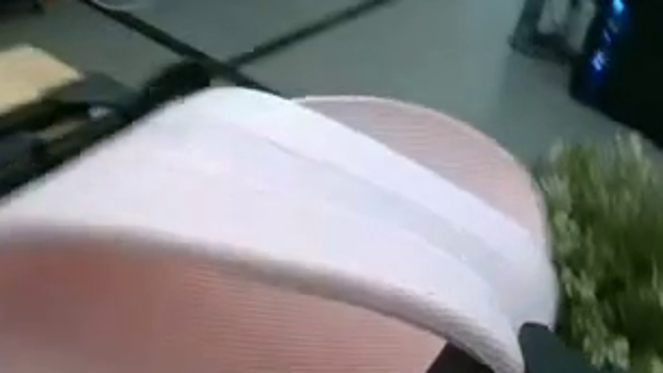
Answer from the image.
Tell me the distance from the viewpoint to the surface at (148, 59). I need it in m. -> 2.413 m
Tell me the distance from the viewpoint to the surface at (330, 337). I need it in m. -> 0.134 m
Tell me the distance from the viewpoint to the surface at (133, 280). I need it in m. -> 0.127 m
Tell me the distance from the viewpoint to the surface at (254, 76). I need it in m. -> 2.422 m
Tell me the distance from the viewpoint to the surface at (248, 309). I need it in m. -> 0.135 m
